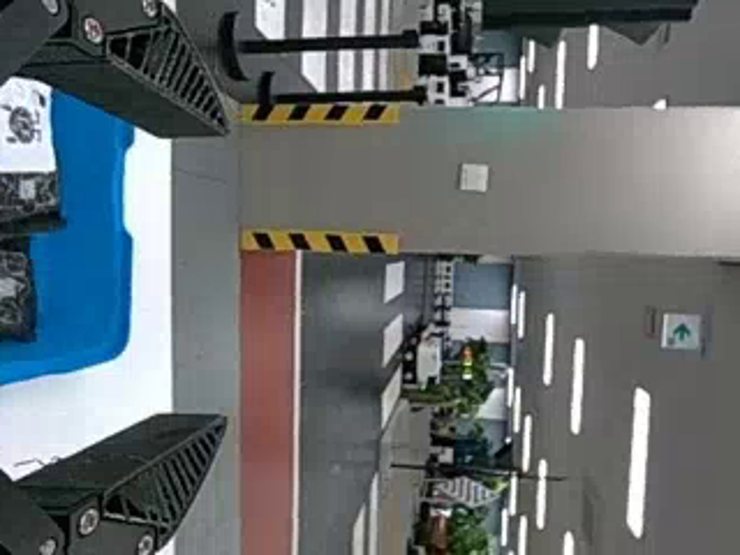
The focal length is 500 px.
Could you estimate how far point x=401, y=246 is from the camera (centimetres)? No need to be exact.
243
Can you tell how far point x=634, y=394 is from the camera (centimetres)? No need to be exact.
436
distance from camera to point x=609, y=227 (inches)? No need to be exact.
88
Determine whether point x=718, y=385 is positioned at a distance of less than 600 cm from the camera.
Yes
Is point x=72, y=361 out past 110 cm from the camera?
No
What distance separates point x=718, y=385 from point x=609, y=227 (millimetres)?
1506
